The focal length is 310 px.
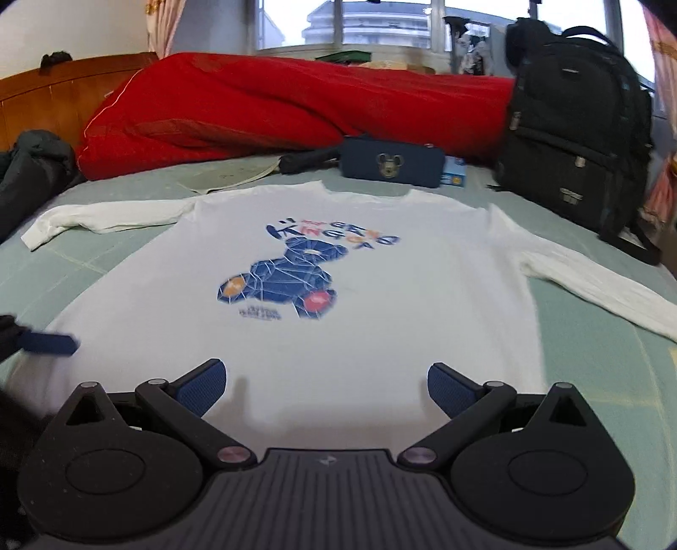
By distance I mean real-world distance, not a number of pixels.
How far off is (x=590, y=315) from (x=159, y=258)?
45.2 cm

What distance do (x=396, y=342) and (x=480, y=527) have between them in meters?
0.177

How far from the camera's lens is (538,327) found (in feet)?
0.718

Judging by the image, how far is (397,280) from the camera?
0.879ft

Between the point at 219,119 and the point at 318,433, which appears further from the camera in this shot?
the point at 219,119

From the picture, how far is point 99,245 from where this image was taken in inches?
14.02

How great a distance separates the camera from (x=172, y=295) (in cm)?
25.6

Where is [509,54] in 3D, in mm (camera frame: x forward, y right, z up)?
(1136, 991, 1284)

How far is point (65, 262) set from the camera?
317 mm

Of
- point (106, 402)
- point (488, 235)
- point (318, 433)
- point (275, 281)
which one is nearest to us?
point (106, 402)

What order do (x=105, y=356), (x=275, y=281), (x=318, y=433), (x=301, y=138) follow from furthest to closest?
1. (x=301, y=138)
2. (x=275, y=281)
3. (x=105, y=356)
4. (x=318, y=433)

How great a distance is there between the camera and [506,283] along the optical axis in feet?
0.834

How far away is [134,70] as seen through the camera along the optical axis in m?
1.106

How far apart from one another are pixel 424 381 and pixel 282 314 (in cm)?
11.5

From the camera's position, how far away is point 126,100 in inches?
32.19

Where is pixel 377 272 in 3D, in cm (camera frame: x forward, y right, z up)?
(27.9, 4.4, 1.6)

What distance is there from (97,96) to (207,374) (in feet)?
5.257

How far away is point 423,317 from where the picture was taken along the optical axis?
0.228m

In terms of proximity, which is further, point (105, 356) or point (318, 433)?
point (105, 356)

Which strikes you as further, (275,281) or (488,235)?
(488,235)

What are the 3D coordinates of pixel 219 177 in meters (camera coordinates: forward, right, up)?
(0.624, -0.234, 0.245)

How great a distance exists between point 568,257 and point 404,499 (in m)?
0.411

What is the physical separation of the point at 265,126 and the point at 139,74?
0.762 meters
